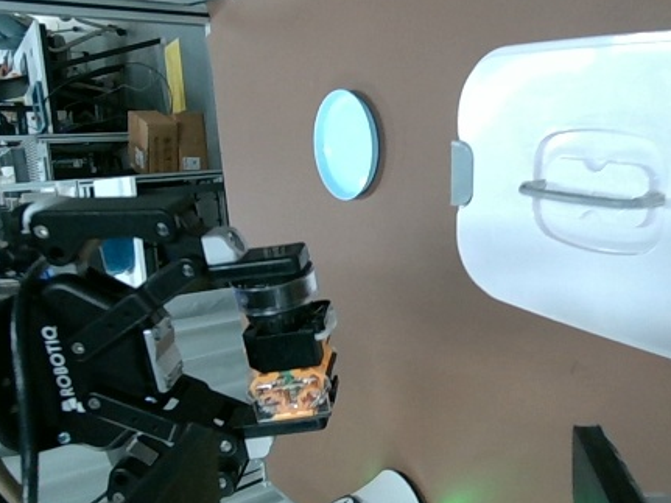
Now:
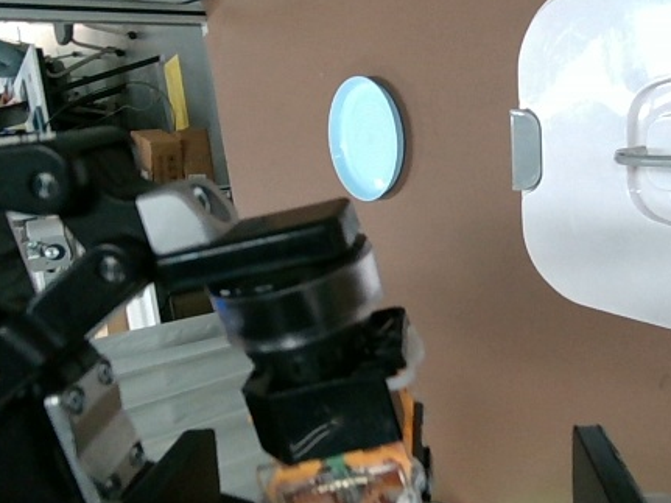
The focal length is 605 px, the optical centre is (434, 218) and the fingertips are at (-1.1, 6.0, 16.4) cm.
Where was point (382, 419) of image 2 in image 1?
[311, 353]
